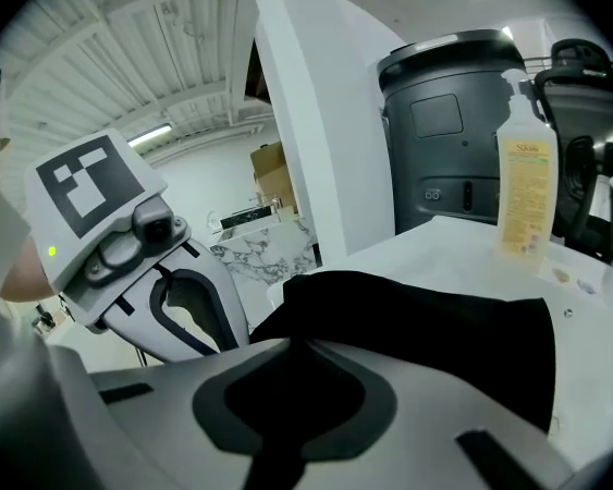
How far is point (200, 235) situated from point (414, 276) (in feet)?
13.146

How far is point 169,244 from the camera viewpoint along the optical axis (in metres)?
0.099

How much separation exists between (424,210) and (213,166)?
12.840ft

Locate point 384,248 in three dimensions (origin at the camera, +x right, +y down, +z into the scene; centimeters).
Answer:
(15.4, 0.6, 30.7)

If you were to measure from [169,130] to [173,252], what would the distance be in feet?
12.414

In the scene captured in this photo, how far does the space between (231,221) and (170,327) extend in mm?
1466

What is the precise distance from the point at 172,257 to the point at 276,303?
0.163 m

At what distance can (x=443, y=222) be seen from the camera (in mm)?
355

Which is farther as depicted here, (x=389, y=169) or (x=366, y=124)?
(x=389, y=169)

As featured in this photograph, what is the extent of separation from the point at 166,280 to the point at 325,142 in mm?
496

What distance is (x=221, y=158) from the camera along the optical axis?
10.380ft

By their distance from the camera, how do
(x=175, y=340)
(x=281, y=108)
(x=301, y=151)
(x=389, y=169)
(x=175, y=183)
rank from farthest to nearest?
(x=175, y=183) > (x=281, y=108) > (x=301, y=151) > (x=389, y=169) > (x=175, y=340)

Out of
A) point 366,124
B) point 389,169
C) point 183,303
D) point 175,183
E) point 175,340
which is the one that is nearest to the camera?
point 175,340

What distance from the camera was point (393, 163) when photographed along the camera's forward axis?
1.888 feet

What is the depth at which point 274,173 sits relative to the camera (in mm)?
1508

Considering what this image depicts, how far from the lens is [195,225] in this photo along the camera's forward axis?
3.234 m

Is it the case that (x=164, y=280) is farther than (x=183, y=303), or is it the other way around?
(x=183, y=303)

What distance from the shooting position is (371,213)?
545 mm

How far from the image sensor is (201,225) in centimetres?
328.9

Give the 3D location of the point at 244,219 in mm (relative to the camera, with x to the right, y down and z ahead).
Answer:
(-555, -236, 1419)

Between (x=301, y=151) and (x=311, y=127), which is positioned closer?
(x=311, y=127)

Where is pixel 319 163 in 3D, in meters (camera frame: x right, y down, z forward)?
(0.043, -0.264, 0.510)

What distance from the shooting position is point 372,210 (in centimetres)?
54.4
